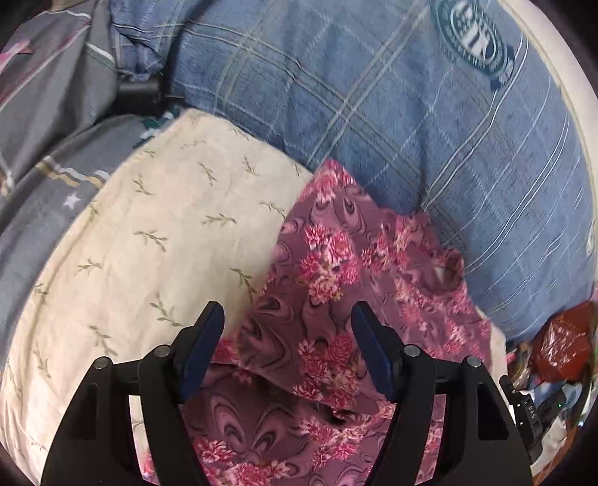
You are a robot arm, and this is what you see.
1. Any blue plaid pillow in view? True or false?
True.
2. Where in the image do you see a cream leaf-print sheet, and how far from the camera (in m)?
<149, 242>, 0.16 meters
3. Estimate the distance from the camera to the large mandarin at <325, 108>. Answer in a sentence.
There isn't a large mandarin in this view.
